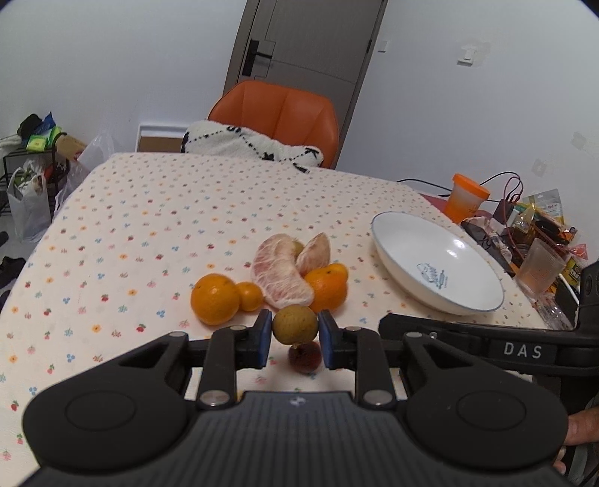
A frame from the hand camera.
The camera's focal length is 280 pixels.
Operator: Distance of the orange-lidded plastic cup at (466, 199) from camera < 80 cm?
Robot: Yes.
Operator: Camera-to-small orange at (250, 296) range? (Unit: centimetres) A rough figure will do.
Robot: 21 cm.
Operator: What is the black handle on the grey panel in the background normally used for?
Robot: Opening the door
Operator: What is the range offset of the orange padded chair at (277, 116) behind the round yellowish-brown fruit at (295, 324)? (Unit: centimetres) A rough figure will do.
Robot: 80 cm.
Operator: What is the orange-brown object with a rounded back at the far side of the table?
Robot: It is a chair.
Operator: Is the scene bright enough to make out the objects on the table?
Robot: Yes, the scene is lit well enough to see the objects on the table clearly.
